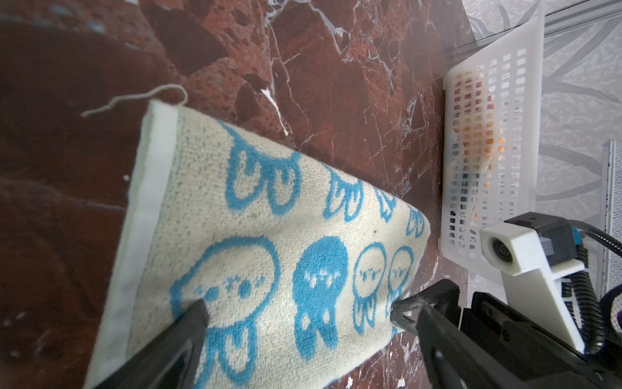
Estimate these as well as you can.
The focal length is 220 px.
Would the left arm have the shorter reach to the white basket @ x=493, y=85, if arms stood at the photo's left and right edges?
No.
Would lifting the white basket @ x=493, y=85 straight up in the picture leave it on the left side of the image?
No.
